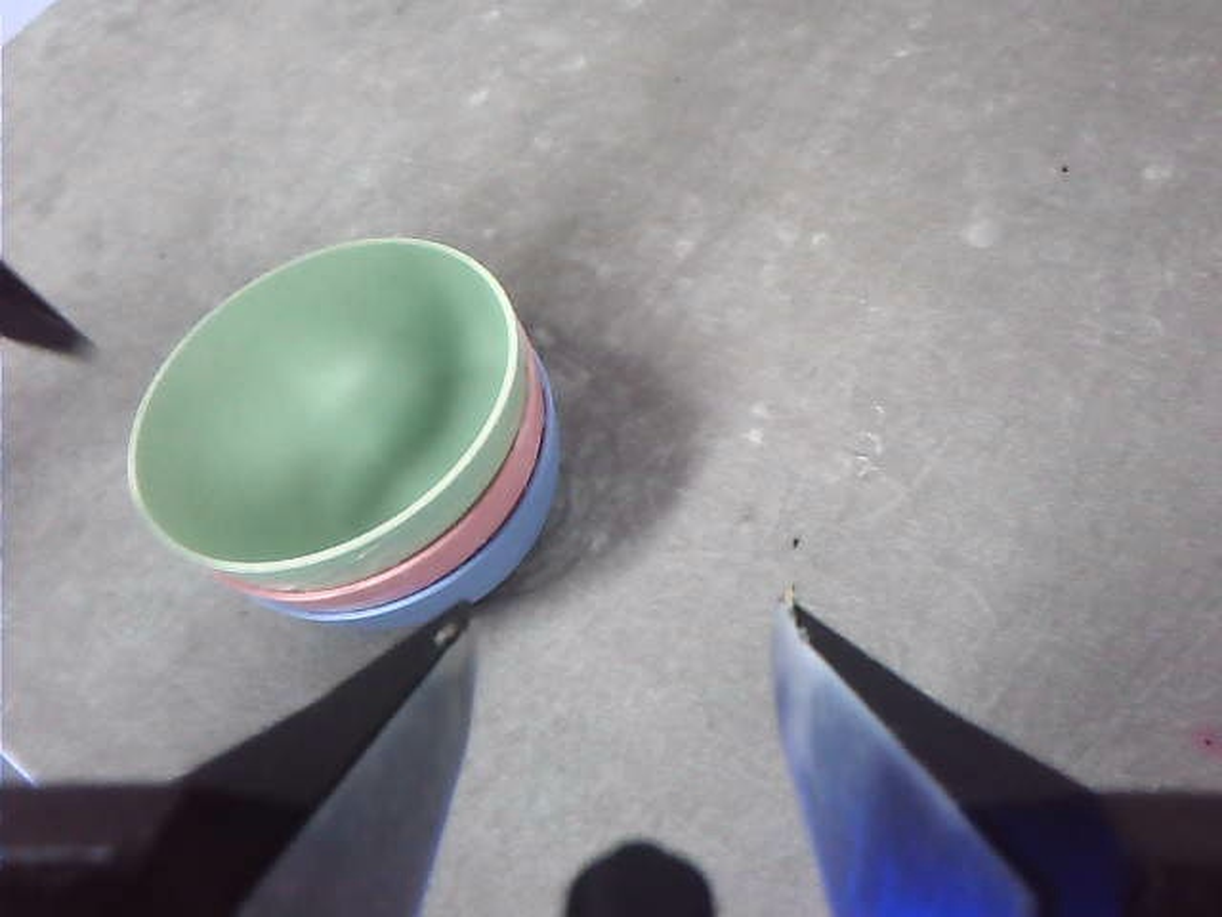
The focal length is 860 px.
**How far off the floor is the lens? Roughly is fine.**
0.35 m

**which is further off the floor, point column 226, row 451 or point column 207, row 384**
Point column 207, row 384

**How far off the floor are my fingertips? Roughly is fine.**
0.23 m

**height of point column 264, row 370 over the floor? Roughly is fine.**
0.07 m

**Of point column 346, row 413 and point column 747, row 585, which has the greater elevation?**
Point column 346, row 413

